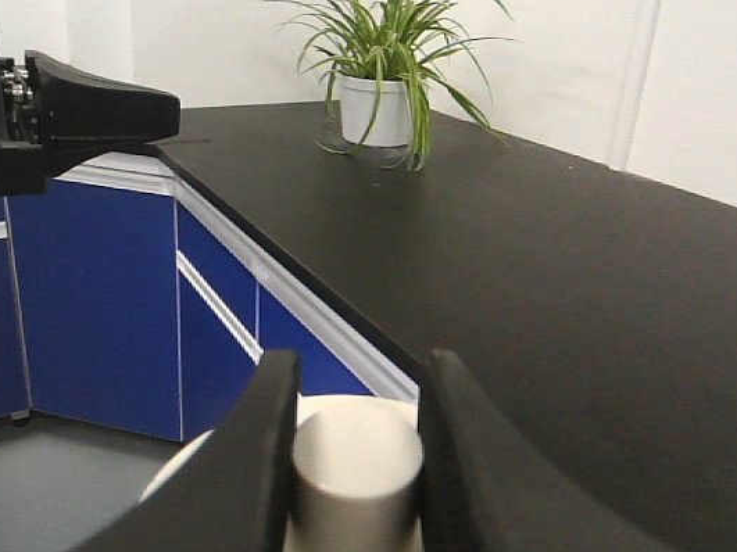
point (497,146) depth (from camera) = 143 cm
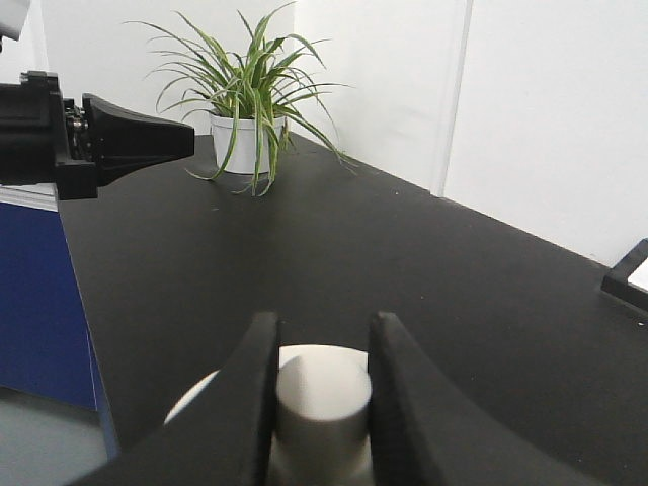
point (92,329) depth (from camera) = 57 cm
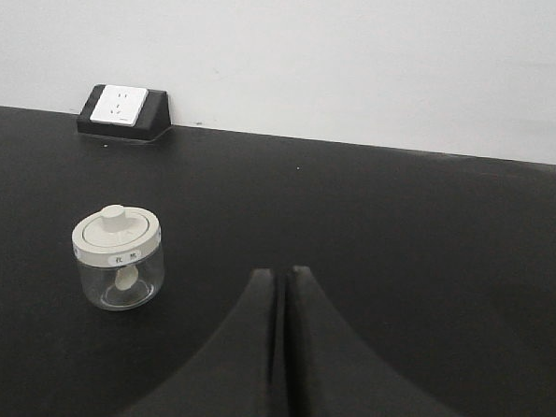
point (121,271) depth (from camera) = 43 cm
